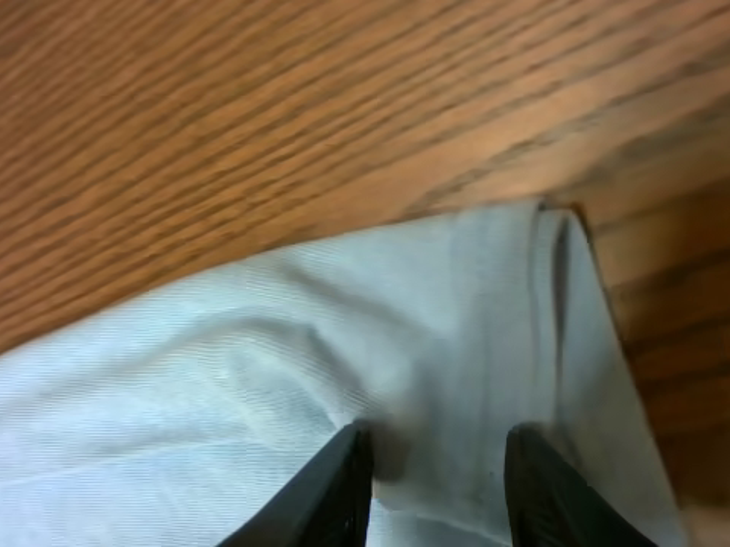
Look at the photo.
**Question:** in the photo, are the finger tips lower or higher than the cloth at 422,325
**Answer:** lower

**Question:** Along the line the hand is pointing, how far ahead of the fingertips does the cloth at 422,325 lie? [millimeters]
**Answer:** 17

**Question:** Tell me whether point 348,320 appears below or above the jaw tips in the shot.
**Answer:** above

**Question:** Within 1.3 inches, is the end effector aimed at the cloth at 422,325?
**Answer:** yes

